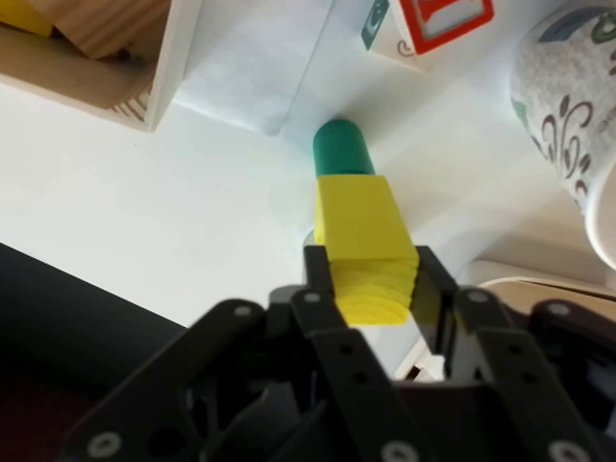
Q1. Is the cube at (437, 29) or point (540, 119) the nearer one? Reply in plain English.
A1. Checking the cube at (437, 29) against point (540, 119), the one with less depth is the cube at (437, 29).

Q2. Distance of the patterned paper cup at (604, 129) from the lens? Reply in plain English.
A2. The depth of the patterned paper cup at (604, 129) is 6.3 in.

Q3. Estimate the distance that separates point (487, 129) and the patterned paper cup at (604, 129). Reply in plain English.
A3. The distance of point (487, 129) from the patterned paper cup at (604, 129) is about 4.3 in.

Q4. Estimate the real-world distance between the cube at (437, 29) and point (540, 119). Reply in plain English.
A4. Going straight from the cube at (437, 29) to point (540, 119) covers 2.6 in.

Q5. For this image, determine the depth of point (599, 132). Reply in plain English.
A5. Point (599, 132) sits 6.4 in from the camera.

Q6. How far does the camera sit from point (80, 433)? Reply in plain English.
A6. The distance between the camera and point (80, 433) comes out to 3.1 in.

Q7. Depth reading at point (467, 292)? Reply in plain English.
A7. Looking through the camera, point (467, 292) is about 5.2 in away.

